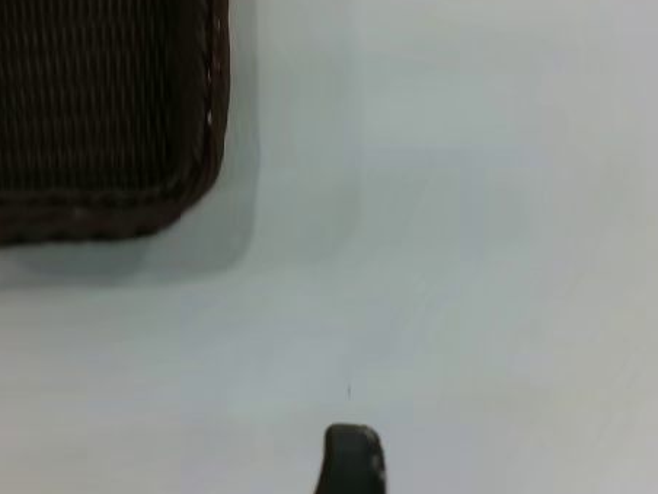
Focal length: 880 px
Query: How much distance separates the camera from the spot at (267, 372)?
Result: 46.3 cm
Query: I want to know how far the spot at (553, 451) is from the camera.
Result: 44.9 cm
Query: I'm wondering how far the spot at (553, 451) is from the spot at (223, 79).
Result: 24.6 cm
